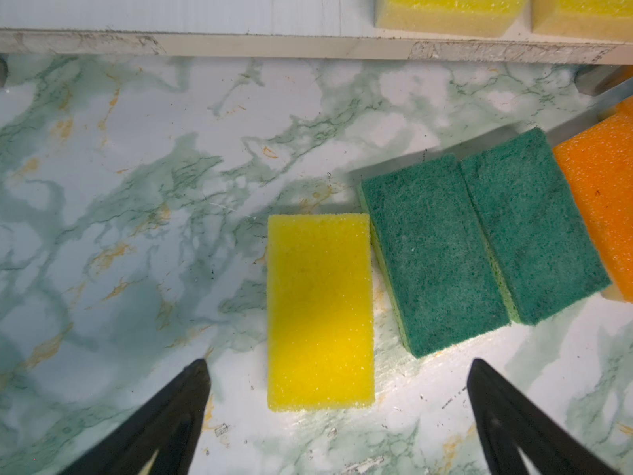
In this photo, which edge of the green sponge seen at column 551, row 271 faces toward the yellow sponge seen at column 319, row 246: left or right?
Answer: Left
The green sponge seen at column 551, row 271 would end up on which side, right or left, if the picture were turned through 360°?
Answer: Right
